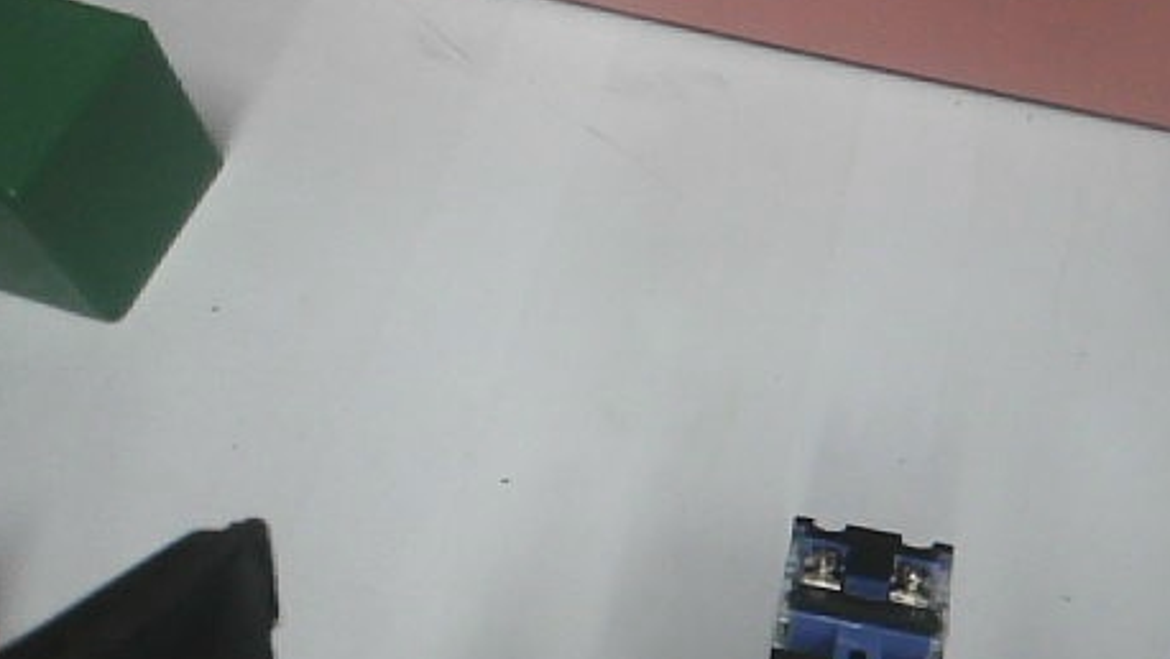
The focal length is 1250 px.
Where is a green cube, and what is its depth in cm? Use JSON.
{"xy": [62, 159], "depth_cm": 25.2}
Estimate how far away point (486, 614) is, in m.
0.253
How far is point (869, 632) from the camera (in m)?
0.210
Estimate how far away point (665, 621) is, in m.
0.252
